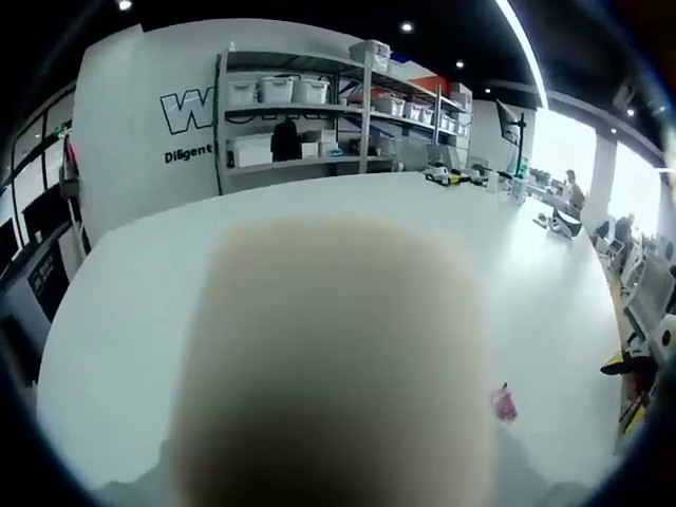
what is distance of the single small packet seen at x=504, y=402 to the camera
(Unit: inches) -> 5.1 in
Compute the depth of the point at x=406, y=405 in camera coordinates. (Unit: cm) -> 15.8 cm
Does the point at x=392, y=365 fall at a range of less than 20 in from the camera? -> yes
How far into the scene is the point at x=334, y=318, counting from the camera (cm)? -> 25.1 cm
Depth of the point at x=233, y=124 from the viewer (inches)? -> 70.9 in
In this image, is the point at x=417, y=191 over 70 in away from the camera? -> no
